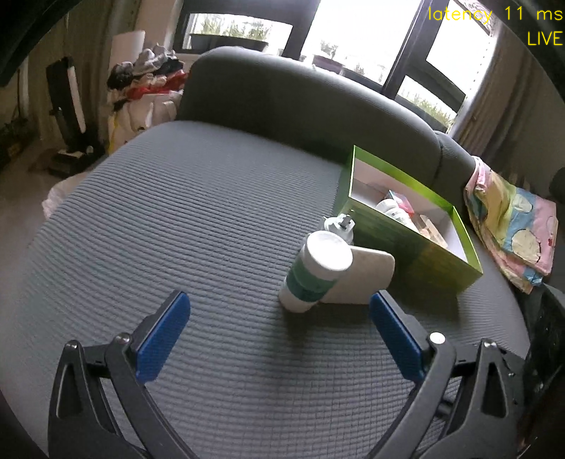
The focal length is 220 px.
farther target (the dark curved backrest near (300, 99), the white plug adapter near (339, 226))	the dark curved backrest
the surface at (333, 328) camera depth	19.5 cm
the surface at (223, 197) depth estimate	27.7 cm
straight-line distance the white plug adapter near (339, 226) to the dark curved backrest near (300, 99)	39.8 cm
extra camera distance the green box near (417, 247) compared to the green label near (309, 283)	8.9 cm
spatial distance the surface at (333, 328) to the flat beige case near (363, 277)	6.1 cm
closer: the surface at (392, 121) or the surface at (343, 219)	the surface at (343, 219)
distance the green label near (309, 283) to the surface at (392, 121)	54.0 cm
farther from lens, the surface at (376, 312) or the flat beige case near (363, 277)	the flat beige case near (363, 277)
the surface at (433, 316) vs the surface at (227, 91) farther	the surface at (227, 91)
